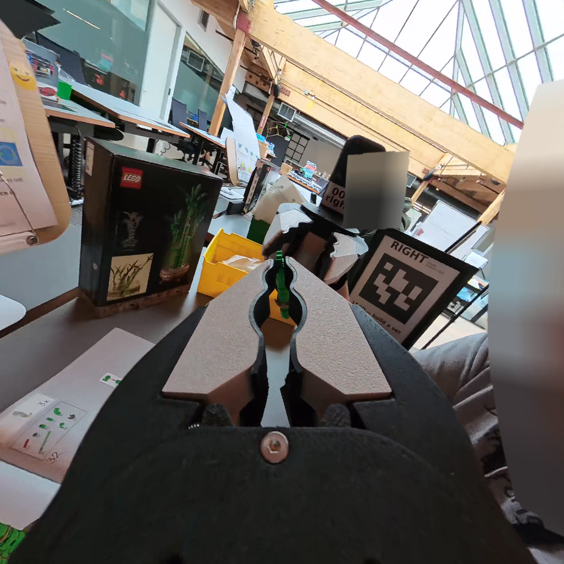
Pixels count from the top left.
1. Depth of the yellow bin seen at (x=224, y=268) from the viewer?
Maybe 52.1cm.
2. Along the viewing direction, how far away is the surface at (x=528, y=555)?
Somewhere near 4.0cm.
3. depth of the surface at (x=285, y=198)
The camera is 80.0cm from the surface at (x=285, y=198).
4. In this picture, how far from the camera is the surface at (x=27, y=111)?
27.1cm or so.
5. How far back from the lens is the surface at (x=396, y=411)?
6.0cm from the camera.
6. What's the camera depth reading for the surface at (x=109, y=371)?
33.0cm or so.
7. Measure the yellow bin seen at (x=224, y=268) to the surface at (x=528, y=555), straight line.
Straight line: 51.5cm.
